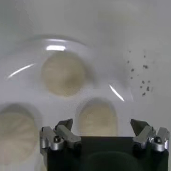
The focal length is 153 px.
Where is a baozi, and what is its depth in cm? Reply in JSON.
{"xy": [98, 118], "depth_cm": 30.2}
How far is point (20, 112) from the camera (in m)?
0.26
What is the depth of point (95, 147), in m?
0.15
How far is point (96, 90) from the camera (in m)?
0.31
